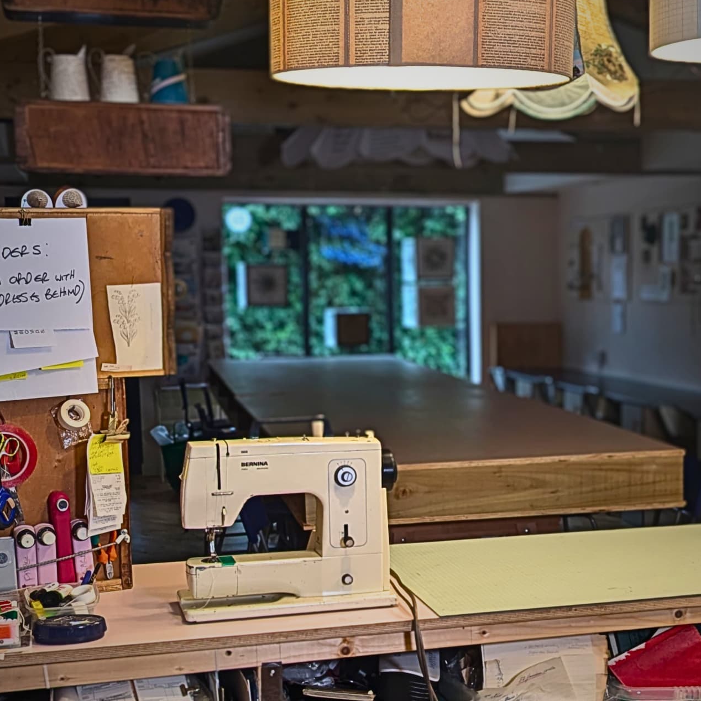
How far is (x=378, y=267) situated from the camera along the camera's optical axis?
9.58 m

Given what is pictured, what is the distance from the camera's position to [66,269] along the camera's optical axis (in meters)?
1.98

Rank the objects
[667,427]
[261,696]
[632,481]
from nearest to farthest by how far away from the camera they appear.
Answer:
[261,696]
[632,481]
[667,427]

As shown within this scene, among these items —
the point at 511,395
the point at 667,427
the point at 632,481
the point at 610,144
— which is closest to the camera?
the point at 632,481

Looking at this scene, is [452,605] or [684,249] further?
[684,249]

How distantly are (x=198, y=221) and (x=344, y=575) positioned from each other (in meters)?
6.45

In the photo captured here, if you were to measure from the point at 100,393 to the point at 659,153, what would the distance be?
644 centimetres

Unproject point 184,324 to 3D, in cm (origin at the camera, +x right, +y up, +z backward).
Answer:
(-69, 11, -450)

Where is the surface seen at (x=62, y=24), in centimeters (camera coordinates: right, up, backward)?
(-91, 103, -340)

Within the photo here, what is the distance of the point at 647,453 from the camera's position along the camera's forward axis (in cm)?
274

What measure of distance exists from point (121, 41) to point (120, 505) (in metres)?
2.32

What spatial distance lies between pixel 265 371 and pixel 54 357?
9.83 ft

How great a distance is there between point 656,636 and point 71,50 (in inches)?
114

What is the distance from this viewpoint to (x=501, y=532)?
2.70m

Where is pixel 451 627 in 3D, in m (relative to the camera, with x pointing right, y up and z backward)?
(0.18, -0.49, -1.89)

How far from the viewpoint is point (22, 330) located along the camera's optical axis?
1.94 metres

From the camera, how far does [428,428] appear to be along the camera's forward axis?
3.23 metres

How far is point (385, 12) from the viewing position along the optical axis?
1700mm

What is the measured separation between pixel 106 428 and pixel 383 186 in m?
6.89

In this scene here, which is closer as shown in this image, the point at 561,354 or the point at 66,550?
the point at 66,550

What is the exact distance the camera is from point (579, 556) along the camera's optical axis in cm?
224

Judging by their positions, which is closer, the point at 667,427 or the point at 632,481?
the point at 632,481

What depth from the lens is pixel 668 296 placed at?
7722 millimetres
